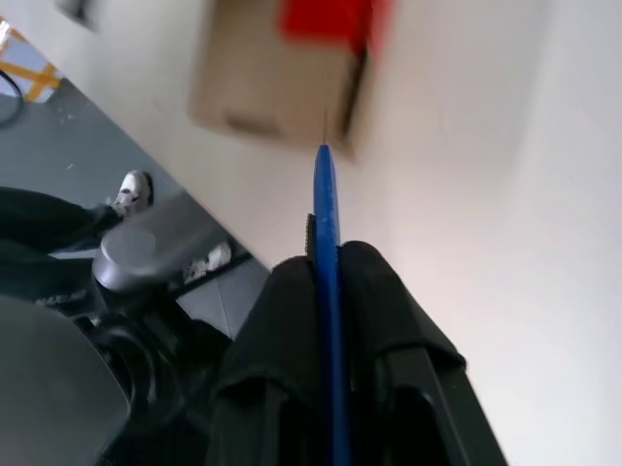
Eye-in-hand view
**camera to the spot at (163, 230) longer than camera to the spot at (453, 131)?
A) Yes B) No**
A)

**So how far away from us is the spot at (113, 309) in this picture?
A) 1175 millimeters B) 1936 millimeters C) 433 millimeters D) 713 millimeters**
C)

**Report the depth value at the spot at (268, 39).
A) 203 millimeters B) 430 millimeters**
A)

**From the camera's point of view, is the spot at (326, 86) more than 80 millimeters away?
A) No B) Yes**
B)

